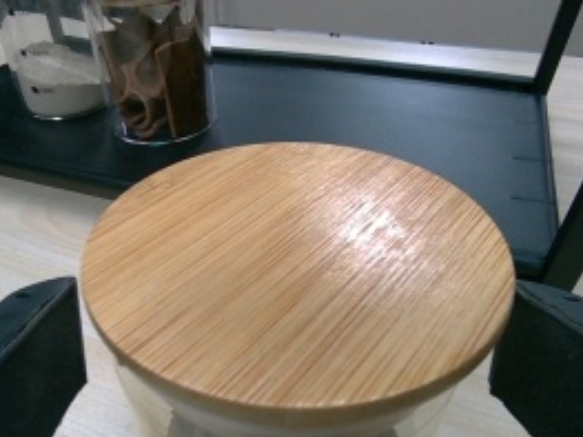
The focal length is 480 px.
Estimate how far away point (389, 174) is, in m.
0.092
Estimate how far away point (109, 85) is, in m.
0.263
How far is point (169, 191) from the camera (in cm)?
9.1
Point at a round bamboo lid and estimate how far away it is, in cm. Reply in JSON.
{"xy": [298, 278], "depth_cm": 7.0}
